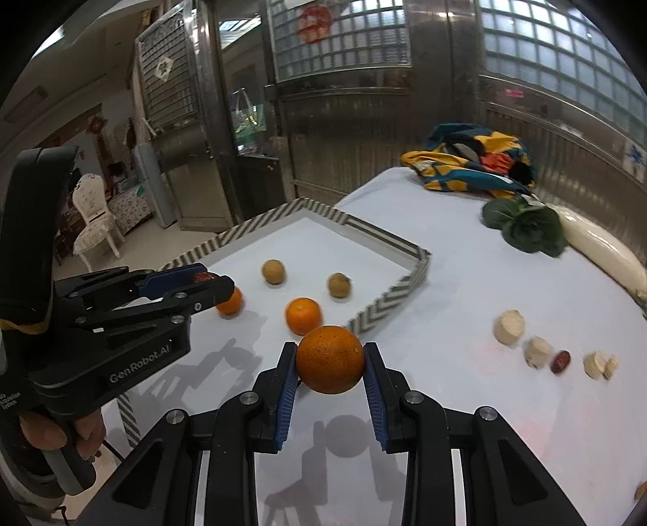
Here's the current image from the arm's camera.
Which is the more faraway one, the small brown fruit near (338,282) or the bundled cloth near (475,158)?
bundled cloth

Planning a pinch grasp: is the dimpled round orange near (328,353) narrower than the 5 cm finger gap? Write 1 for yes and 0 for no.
1

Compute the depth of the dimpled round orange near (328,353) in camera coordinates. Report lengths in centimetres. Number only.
10.3

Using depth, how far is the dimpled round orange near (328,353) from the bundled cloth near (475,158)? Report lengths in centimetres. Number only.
60.1

